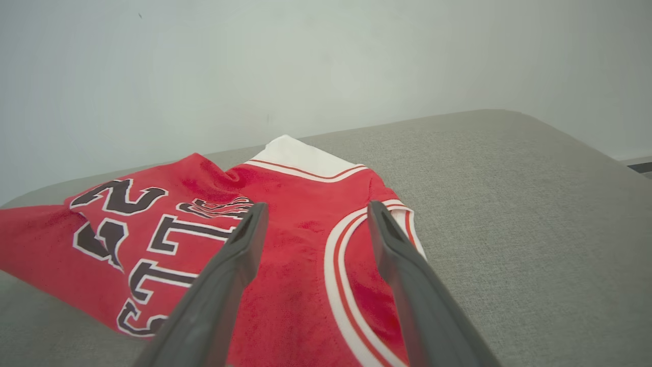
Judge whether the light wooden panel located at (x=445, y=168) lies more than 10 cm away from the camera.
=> light wooden panel not found
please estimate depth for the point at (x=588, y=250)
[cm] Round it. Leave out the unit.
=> 18
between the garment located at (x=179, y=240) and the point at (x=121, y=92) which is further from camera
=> point at (x=121, y=92)
